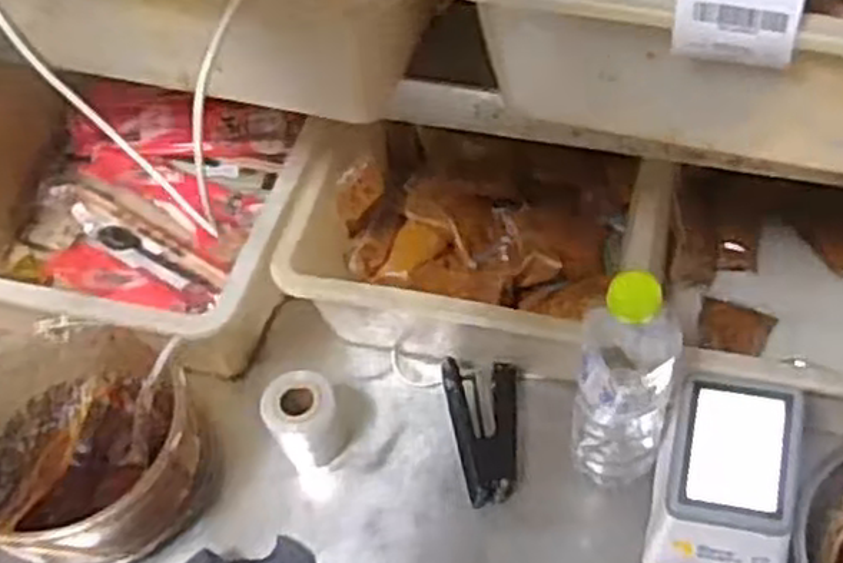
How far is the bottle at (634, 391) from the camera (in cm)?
67.8
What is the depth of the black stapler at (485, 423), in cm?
77.1
